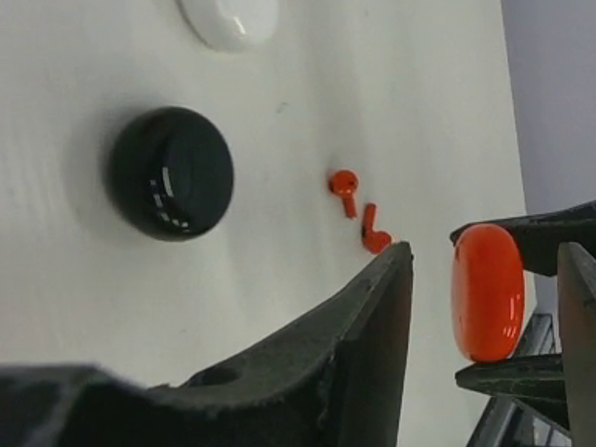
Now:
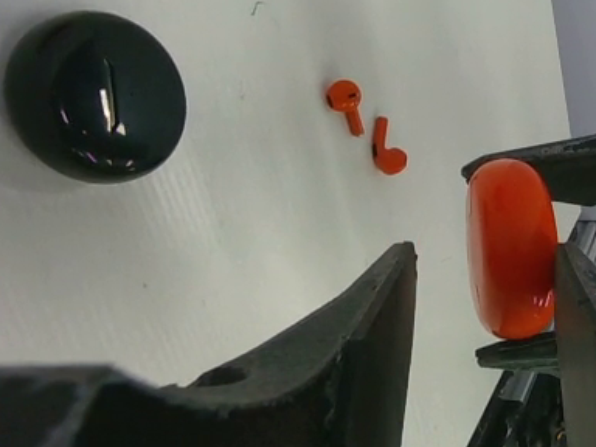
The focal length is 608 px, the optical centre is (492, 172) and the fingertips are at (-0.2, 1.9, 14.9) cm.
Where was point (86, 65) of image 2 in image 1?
[173, 148]
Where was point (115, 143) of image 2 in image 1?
[184, 208]
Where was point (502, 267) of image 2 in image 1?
[482, 304]
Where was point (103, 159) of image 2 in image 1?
[172, 220]
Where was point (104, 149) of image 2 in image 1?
[175, 212]
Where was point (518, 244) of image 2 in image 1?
[495, 288]
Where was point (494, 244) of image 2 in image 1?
[476, 286]
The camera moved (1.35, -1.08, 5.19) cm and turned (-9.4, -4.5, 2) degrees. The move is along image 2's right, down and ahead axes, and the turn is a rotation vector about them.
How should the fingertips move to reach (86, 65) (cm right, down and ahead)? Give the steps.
Same point in image 1: (173, 148)
Lens distortion: small
Without the rotation = (173, 148) rotated by (9.4, 4.5, -2) degrees = (224, 60)
Parallax in x = 224 − 86 = 138 px
Pixels from centre = 224 − 492 = -268 px
Depth = (focal length × move right − pixels from centre × move ahead) / parallax = (608 × 1.35 − (-268) × 5.19) / 138 = (820.8 − (-1390.92)) / 138 = 2211.72 / 138 = 16.0 cm
Right of the camera ≈ -10.9 cm
Down from the camera ≈ -2.9 cm
Offset = (right, down, depth) − fingertips = (-10.9, -2.9, 16.0) − (-0.2, 1.9, 14.9) = (-10.7, -4.8, 1.1) cm
If I closed now, would that point be between the fingertips? no
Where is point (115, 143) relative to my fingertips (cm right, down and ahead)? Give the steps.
Same point in image 1: (184, 208)
Lens distortion: small
Without the rotation = (184, 208) rotated by (9.4, 4.5, -2) degrees = (241, 118)
Parallax in x = 241 − 115 = 126 px
Pixels from centre = 241 − 492 = -251 px
Depth = (focal length × move right − pixels from centre × move ahead) / parallax = (608 × 1.35 − (-251) × 5.19) / 126 = (820.8 − (-1302.69)) / 126 = 2123.49 / 126 = 16.9 cm
Right of the camera ≈ -10.7 cm
Down from the camera ≈ -0.8 cm
Offset = (right, down, depth) − fingertips = (-10.7, -0.8, 16.9) − (-0.2, 1.9, 14.9) = (-10.5, -2.7, 2.0) cm
If I closed now, would that point be between the fingertips? no
